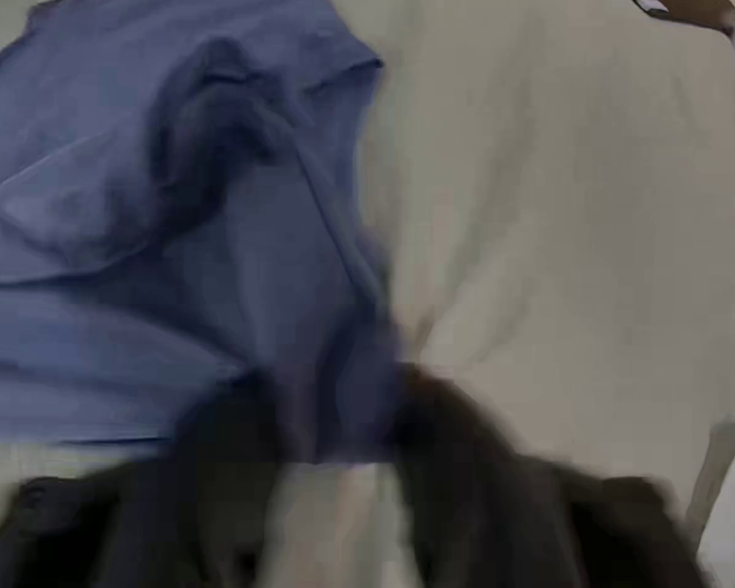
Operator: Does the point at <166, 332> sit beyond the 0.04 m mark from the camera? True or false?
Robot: True.
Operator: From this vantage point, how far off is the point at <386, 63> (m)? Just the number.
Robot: 0.126
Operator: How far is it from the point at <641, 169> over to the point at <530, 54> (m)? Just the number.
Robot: 0.076
